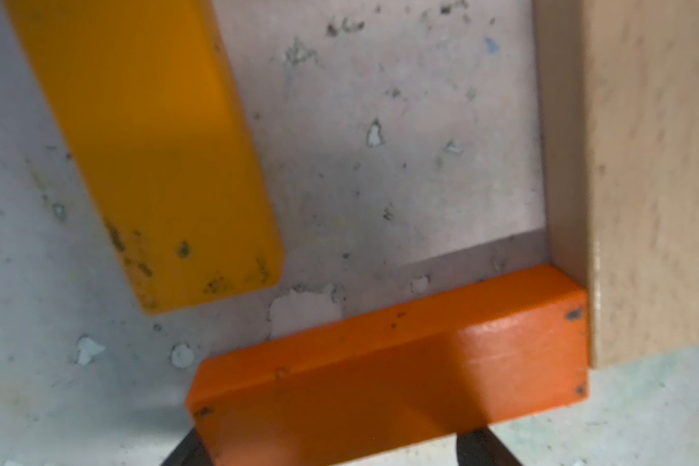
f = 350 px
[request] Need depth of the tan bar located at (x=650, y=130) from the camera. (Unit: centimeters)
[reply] ~6.4 centimeters
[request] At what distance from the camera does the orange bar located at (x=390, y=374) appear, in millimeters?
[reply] ~77 millimeters
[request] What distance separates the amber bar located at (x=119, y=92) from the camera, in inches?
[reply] ~2.3 inches
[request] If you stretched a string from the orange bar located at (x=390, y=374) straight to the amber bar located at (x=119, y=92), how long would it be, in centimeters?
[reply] ~7.2 centimeters
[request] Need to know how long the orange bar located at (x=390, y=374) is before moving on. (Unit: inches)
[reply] ~3.5 inches
